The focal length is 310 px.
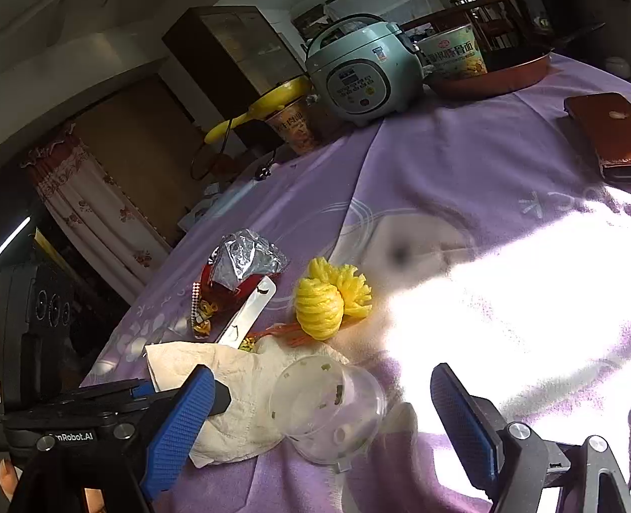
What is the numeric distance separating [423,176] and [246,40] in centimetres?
288.3

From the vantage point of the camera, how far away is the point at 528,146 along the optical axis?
0.732ft

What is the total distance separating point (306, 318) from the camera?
180 millimetres

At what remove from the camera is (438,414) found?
0.321 ft

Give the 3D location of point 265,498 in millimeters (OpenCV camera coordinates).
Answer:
(-28, 125, 123)

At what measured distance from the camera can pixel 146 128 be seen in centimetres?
205.8

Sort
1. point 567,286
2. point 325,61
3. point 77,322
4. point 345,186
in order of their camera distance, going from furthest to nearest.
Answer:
point 77,322, point 325,61, point 345,186, point 567,286

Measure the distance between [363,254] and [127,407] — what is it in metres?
0.20

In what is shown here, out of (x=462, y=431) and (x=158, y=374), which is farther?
(x=158, y=374)

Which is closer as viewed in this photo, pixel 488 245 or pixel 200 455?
pixel 200 455

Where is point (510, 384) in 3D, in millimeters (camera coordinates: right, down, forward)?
(85, 53, 105)

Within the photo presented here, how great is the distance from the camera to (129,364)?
36.2 cm

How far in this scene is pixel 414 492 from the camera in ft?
0.30

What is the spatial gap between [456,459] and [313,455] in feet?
0.23

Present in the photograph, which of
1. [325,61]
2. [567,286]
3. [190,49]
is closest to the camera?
[567,286]

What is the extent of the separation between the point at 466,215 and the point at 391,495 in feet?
0.62

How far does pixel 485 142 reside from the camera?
272 mm

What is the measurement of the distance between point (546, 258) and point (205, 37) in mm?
2744

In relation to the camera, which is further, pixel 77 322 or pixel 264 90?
pixel 77 322

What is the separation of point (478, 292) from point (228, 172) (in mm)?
2456

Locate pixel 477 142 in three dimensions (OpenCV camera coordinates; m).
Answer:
(0.170, -0.125, 0.280)

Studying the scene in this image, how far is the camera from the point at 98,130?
5.518ft

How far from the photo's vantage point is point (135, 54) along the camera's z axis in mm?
1733
